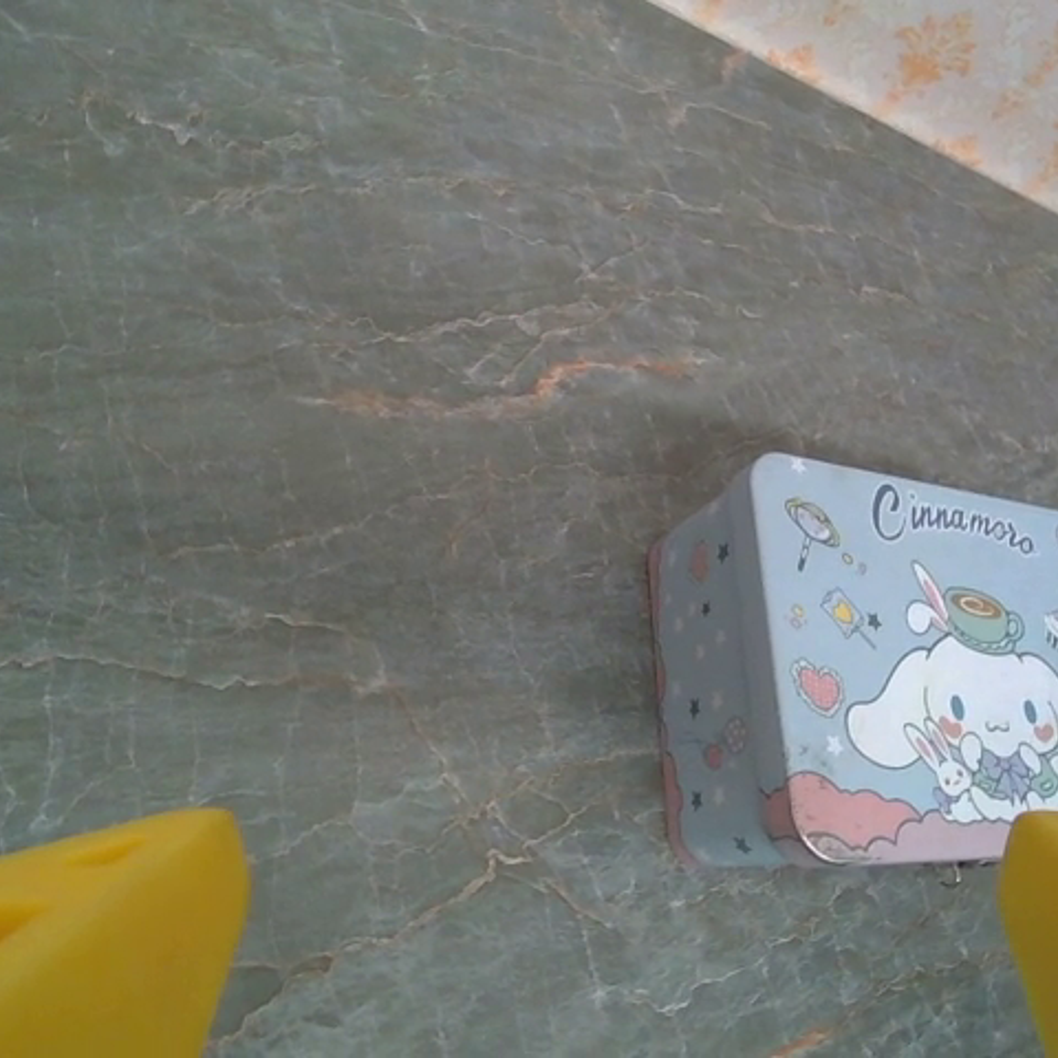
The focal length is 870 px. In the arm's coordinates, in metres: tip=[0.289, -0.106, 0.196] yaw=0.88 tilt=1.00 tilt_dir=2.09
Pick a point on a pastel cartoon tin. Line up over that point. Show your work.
Pastel cartoon tin: at (898, 671)
Going straight down, the gripper lands at: (310, 911)
Gap right in the image ≈ 0.157 m
Gap up in the image ≈ 0.070 m
Image right, in the arm's axes = (cos(yaw), sin(yaw)) = (cos(0.88), sin(0.88)) = (0.637, 0.771)
Image up, in the arm's axes = (-sin(yaw), cos(yaw)) = (-0.771, 0.637)
Move = gap right × image right + gap up × image up = 0.157 × (0.637, 0.771) + 0.070 × (-0.771, 0.637) = (0.046, 0.166) m
New position = tip + move = (0.289, -0.106) + (0.046, 0.166) = (0.335, 0.060) m
Distance to move = √(0.046² + 0.166²) = 0.172 m
Already lined up (within 0.02 m)? 0.172 ≥ 0.02, so no
